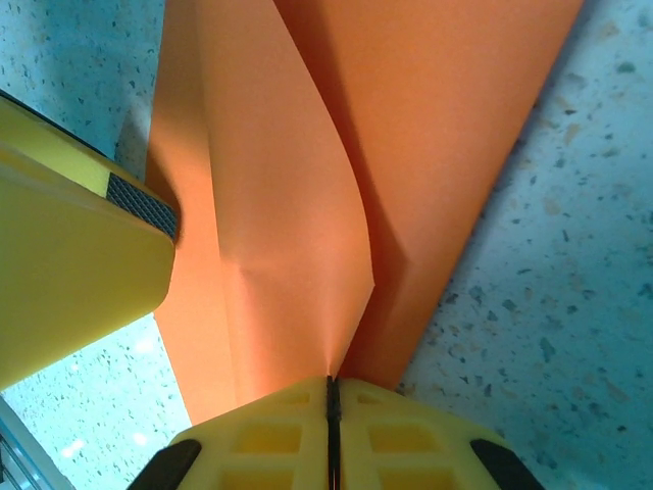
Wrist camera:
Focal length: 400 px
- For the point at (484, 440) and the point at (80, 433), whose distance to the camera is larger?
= point at (80, 433)
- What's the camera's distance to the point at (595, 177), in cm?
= 6.2
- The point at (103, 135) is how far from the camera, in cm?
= 13.3
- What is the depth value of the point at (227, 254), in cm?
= 9.2
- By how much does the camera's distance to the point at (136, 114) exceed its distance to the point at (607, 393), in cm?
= 5.4
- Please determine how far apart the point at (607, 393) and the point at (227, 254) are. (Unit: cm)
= 7.9
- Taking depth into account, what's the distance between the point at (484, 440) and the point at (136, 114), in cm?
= 12.4
